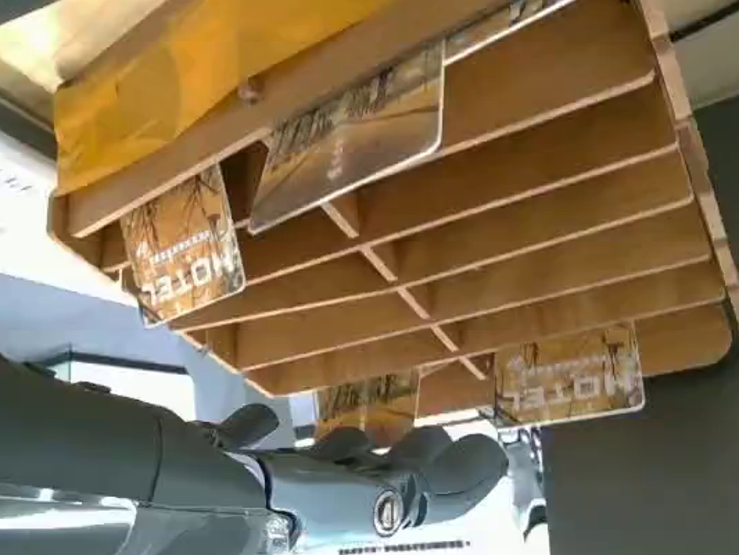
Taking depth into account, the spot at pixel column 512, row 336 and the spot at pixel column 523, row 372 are 0.6 inches apart.
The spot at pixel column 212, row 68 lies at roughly 7.3 inches from the camera.
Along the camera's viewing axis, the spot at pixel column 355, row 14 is 6.3 inches out.
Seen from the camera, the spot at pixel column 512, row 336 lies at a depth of 9.6 inches.
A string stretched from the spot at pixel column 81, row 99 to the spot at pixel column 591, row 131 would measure 7.3 inches.
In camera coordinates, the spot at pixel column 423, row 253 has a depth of 8.6 inches.
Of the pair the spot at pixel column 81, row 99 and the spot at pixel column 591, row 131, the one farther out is the spot at pixel column 81, row 99.
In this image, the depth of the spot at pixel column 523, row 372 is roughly 9.4 inches.
